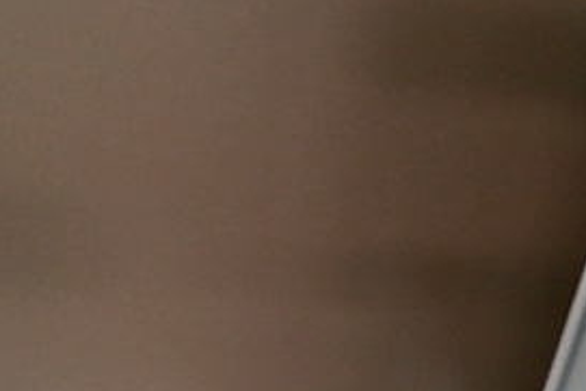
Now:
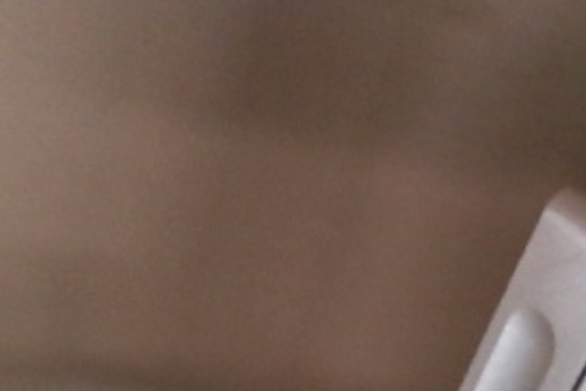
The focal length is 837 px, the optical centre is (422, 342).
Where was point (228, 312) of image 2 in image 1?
[195, 25]
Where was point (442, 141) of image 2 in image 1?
out of view
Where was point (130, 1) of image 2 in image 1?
out of view
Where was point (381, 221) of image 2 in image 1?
out of view
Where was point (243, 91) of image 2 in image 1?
out of view
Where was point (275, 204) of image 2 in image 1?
out of view
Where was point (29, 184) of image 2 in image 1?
out of view
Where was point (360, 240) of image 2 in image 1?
out of view
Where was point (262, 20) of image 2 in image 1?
out of view
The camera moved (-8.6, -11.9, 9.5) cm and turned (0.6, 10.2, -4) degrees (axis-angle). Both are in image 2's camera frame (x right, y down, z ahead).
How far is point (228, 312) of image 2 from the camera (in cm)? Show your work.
Match in image 1: (195, 25)
Lens distortion: small
Without the rotation = (195, 25) rotated by (-0.6, -10.2, 4) degrees = (51, -7)
Parallax in y = -7 - 312 = -319 px
Pixels from centre = -7 - 342 = -349 px
Depth = (focal length * move down - pixels from centre * move ahead) / parallax = (837 * (-11.9) - (-349) * 9.5) / (-319) = (-9960.3 - (-3315.5)) / (-319) = -6644.8 / (-319) = 20.8 cm
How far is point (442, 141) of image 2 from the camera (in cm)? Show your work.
Match in image 1: out of view, so can't triangulate
Depth by eye ≈ 19.6 cm
